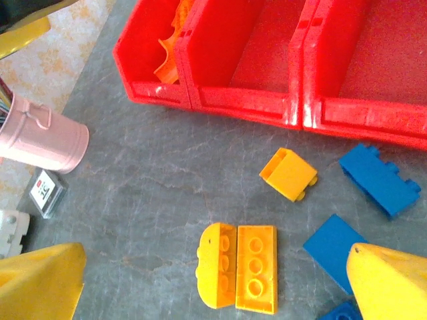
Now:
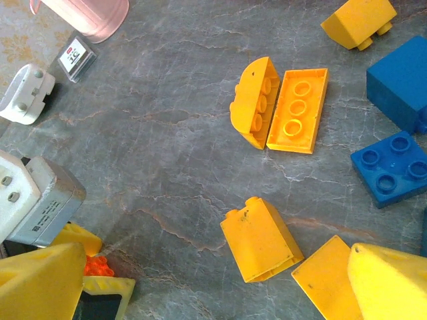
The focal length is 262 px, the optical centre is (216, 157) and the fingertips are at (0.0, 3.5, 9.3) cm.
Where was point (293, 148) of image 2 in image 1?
[259, 311]
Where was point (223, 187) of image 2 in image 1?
out of view
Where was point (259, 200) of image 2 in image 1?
out of view
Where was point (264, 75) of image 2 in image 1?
[219, 243]
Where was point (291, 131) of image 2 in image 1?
[254, 291]
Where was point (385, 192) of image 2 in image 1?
out of view
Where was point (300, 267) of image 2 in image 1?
out of view
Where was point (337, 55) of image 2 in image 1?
[280, 202]
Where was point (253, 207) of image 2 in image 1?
out of view
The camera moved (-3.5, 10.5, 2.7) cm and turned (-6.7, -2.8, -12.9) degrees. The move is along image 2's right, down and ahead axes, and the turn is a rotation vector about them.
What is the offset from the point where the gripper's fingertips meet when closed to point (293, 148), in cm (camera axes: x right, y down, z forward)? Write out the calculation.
Same point in image 1: (259, 311)
Lens distortion: small
Without the rotation = (259, 311) rotated by (6.7, 2.8, 12.9) degrees = (239, 280)
Parallax in y = 280 - 148 = 132 px
Pixels from centre = 280 - 157 = 123 px
Depth = (focal length * move down - pixels from centre * move ahead) / parallax = (262 * 10.5 - 123 * 2.7) / 132 = (2751 - 332.1) / 132 = 2418.9 / 132 = 18.3 cm
Right of the camera = (x - centre x) * depth / focal length = (293 - 216) * 18.3 / 262 = 5.4 cm
Down from the camera = (y - centre y) * depth / focal length = (148 - 157) * 18.3 / 262 = -0.6 cm
From the fingertips = (right, down, depth) - fingertips = (5.4, -0.6, 18.3) - (0.0, 3.5, 9.3) = (5.4, -4.1, 9.0) cm
Is that point where the fingertips would close? no
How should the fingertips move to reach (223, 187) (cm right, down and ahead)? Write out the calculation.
Same point in image 1: out of view, so can't triangulate
Estimated depth: about 21.1 cm
Right of the camera = (x - centre x) * depth / focal length = (223 - 216) * 21.1 / 262 = 0.6 cm
Down from the camera = (y - centre y) * depth / focal length = (187 - 157) * 21.1 / 262 = 2.4 cm
From the fingertips = (right, down, depth) - fingertips = (0.6, 2.4, 21.1) - (0.0, 3.5, 9.3) = (0.6, -1.1, 11.8) cm
Is that point where the fingertips would close? no
